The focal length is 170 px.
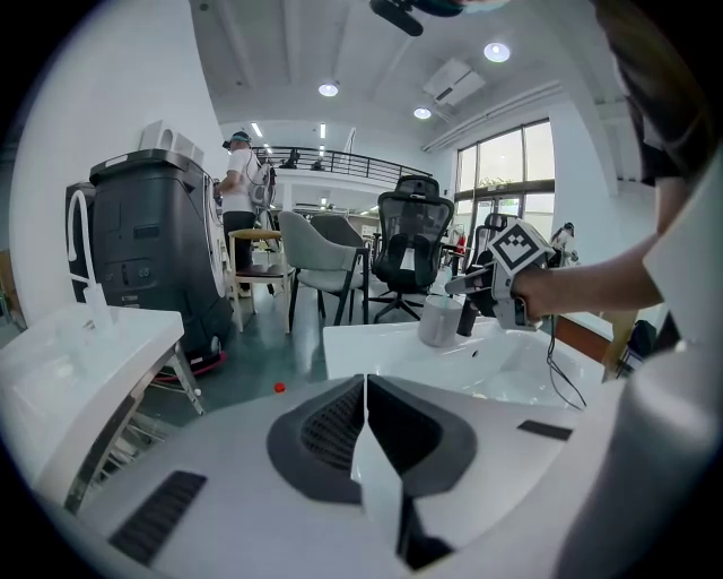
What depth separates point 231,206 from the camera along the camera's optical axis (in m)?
1.18

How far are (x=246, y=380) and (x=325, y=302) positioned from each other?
1.14 meters

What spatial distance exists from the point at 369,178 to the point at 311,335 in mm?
5962

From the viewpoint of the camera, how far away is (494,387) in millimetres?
365

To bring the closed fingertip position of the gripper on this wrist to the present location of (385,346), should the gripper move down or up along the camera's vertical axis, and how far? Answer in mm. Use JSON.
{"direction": "down", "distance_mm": 61}

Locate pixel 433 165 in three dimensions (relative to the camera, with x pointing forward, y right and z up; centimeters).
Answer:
(524.5, 261.8, 462.7)

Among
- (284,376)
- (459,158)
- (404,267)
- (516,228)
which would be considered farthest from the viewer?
(459,158)

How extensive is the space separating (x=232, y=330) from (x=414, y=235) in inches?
58.42

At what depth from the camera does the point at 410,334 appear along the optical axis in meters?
0.39

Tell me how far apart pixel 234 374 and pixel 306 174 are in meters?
6.08

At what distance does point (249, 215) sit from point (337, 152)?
18.102ft

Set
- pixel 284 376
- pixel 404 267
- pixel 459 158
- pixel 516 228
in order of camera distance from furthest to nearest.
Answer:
pixel 459 158, pixel 404 267, pixel 284 376, pixel 516 228

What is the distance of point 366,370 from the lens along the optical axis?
0.27m

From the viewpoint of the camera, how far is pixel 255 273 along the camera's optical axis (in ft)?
3.32

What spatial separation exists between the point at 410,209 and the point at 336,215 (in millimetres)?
509

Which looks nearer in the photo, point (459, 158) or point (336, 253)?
point (336, 253)

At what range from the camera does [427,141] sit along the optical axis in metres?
4.92

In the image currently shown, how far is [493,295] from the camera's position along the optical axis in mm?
227

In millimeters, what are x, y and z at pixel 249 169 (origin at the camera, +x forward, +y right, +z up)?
(1144, -994, 1062)

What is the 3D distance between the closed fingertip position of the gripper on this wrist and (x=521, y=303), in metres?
0.26

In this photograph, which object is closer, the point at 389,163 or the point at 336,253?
the point at 336,253

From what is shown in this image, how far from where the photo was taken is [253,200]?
1.27m

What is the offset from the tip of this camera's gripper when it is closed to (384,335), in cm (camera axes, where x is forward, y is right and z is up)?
(26.2, 4.1, -4.7)

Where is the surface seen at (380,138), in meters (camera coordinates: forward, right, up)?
(4.876, 0.622, 5.401)

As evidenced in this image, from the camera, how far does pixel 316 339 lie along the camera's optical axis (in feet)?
3.66

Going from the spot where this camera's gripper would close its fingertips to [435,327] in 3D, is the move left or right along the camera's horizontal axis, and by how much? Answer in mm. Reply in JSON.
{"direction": "right", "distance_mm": 141}
